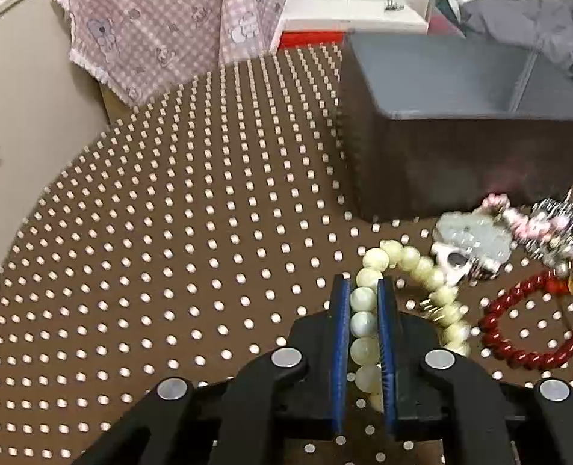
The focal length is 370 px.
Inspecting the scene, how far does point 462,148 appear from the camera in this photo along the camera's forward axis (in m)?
0.153

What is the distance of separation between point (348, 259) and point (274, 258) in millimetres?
36

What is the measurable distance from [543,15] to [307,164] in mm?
1406

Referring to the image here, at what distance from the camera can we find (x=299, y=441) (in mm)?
127

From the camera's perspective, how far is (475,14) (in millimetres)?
1058

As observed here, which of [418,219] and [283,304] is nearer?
[283,304]

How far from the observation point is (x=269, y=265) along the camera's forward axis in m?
0.178

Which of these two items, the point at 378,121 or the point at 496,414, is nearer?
the point at 496,414

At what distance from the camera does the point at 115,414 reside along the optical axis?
133mm

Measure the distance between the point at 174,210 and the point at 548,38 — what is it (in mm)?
1296

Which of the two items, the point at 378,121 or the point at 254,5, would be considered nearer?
the point at 378,121

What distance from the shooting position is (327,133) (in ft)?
0.791

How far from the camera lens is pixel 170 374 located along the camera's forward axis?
14.5 centimetres

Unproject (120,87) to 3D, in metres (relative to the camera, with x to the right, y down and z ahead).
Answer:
(-0.474, -0.376, 0.898)

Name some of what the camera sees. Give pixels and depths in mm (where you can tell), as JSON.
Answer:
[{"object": "pale bead bracelet", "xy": [425, 275]}, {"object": "grey box", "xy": [458, 113]}, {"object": "dotted counter", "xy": [151, 245], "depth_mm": 188}]

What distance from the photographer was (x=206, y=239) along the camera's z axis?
0.189m

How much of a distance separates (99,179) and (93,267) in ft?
0.225

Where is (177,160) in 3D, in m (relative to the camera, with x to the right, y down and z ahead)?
(-0.071, -0.044, 0.228)
